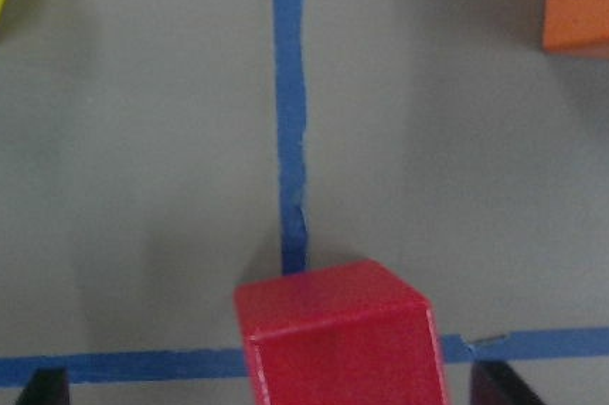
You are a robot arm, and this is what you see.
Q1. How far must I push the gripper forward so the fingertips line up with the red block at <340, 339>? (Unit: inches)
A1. 0.3

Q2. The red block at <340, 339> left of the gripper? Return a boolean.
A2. false

